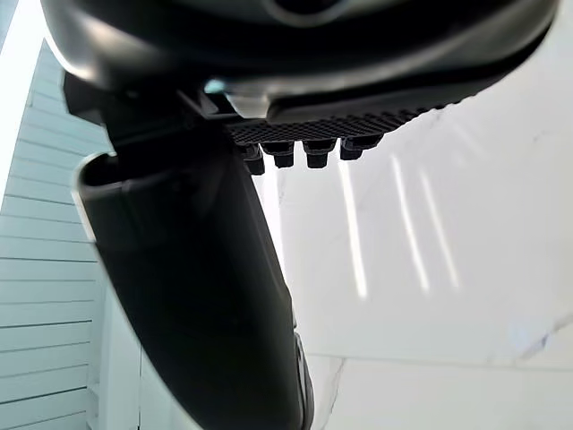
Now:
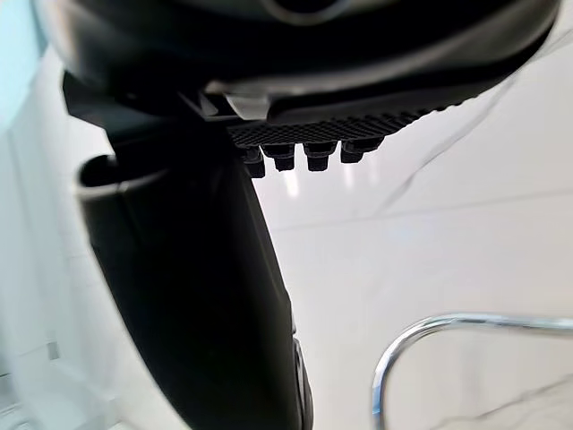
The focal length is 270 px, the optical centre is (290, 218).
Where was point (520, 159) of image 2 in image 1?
out of view
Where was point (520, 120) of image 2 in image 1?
out of view
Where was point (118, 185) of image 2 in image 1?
on the gripper
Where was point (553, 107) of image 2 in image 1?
out of view
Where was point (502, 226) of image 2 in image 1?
out of view
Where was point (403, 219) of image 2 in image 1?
[535, 384]
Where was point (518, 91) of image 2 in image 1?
out of view
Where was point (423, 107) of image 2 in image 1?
on the gripper
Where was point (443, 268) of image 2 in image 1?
out of view
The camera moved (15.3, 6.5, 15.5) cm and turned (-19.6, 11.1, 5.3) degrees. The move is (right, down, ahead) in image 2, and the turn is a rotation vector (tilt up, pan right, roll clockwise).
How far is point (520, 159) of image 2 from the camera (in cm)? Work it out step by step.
Same point in image 1: out of view, so can't triangulate
Depth by eye ≈ 32.3 cm
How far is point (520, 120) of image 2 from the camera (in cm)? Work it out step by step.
Same point in image 1: out of view, so can't triangulate
Depth by eye ≈ 31.7 cm
